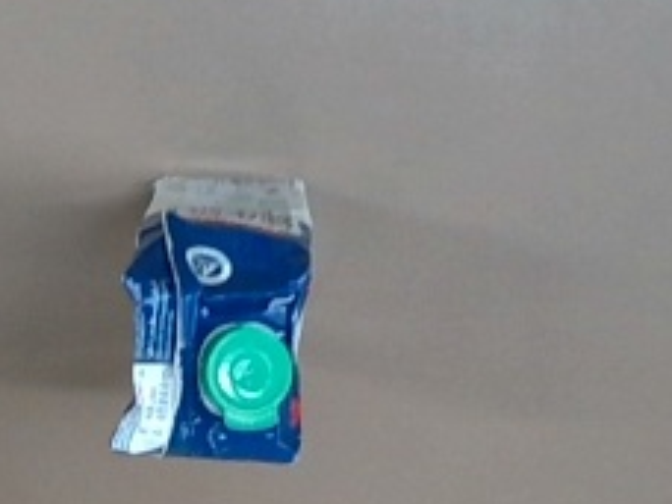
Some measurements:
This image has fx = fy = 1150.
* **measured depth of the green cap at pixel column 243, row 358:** 38.9 centimetres
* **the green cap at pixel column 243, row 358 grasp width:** 3.1 centimetres
